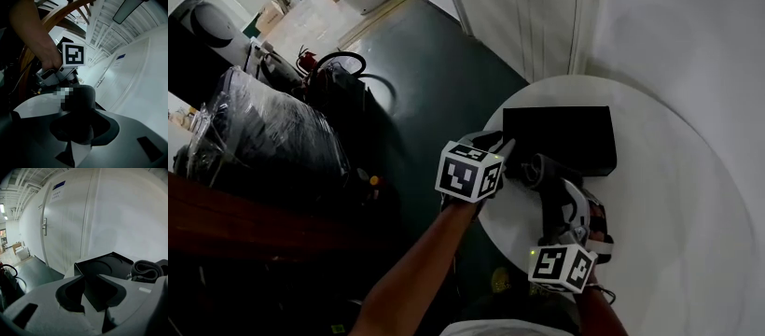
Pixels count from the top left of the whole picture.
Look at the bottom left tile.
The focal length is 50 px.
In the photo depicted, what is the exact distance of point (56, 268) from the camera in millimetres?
1094

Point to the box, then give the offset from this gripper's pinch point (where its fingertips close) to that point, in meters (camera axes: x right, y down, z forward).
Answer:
[98, 276], offset (0.005, -0.005, -0.024)

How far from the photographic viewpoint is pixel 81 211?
1.578ft

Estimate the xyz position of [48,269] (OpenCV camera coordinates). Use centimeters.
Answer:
(-102.8, 50.8, 124.3)

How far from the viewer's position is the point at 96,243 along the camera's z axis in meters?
0.543

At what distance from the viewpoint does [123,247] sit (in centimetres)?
43.8

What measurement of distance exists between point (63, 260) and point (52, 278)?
753 mm

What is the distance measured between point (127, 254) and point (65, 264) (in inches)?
37.59

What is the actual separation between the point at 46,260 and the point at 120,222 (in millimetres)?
1644

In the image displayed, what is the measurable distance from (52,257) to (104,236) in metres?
1.055

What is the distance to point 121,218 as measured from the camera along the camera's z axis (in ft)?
1.149

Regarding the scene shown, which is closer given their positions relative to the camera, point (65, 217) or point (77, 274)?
point (77, 274)

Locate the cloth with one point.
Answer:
(146, 270)

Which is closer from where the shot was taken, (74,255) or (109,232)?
(109,232)

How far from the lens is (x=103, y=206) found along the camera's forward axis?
380 mm

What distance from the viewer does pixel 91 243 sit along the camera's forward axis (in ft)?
1.856

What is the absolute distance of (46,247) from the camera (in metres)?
0.982

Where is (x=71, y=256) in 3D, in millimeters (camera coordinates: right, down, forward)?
(-200, 68, 756)

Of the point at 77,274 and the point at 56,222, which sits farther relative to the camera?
the point at 56,222
